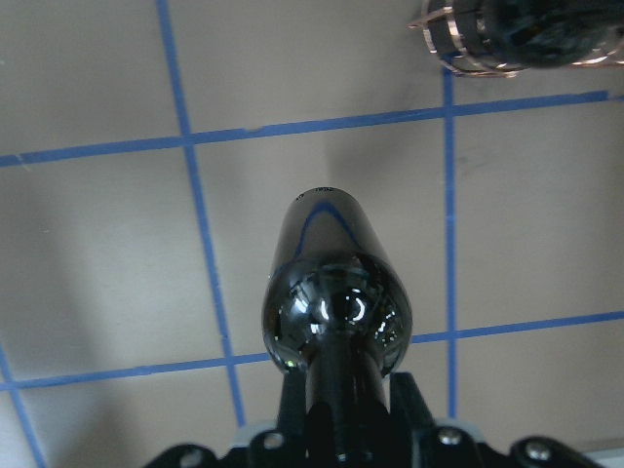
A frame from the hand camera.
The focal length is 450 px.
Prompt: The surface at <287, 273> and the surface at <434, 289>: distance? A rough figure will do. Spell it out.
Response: Three hundred thirteen millimetres

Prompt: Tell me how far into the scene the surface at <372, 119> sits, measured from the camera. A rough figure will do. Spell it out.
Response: Four hundred twenty-three millimetres

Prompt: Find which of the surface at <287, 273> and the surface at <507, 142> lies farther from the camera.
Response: The surface at <507, 142>

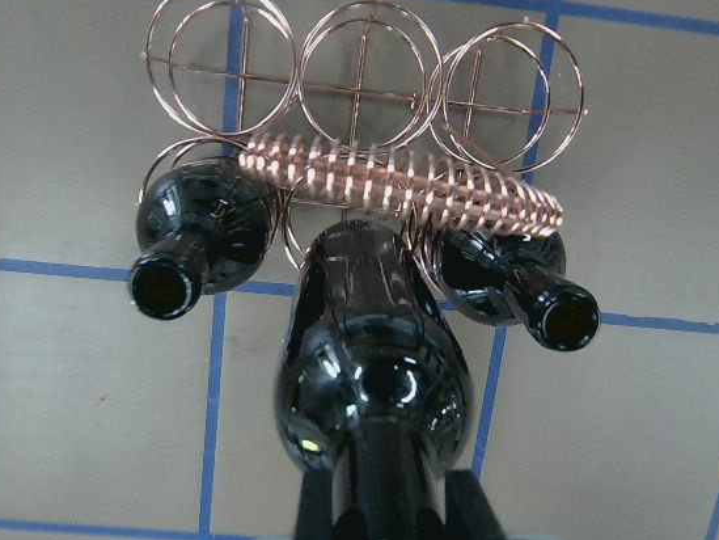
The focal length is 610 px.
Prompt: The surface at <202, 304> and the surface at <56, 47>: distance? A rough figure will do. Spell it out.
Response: Two hundred twenty millimetres

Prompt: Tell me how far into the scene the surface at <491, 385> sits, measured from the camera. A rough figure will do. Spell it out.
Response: Five hundred thirty millimetres

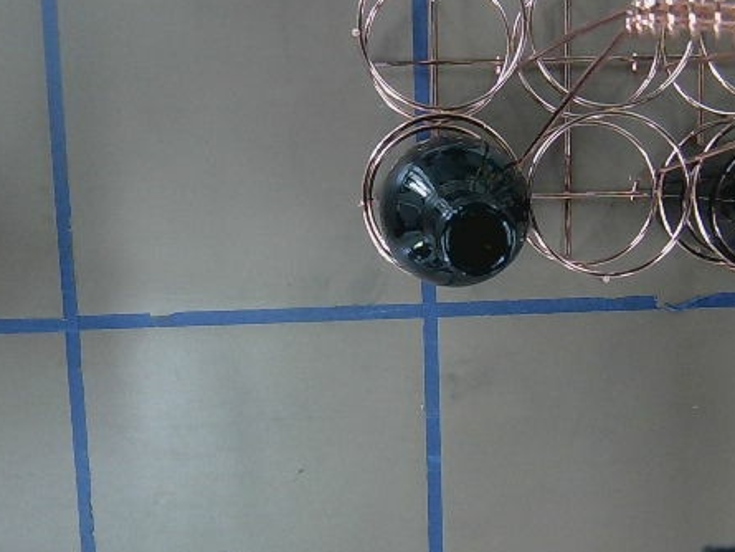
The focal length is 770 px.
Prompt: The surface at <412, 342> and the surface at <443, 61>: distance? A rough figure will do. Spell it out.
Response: One hundred eighty-seven millimetres

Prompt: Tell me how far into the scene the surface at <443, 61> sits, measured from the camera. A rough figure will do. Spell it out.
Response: Five hundred millimetres

